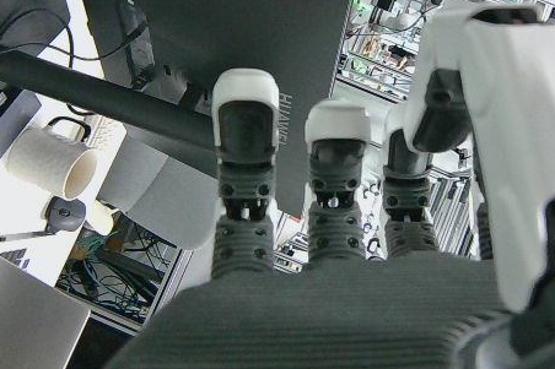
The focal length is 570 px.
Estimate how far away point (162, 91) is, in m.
0.745
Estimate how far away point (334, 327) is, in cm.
15.3
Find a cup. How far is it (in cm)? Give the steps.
Position in the image: (44, 159)
Opposite edges: (21, 135), (95, 171)
Apparent span = √((95 - 21)² + (171 - 135)²) = 82 px
Real span ≈ 11.8 cm
Distance from the camera = focal length × real span / apparent span = 570 × 11.8 / 82 = 82.0 cm
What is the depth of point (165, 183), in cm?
175.2
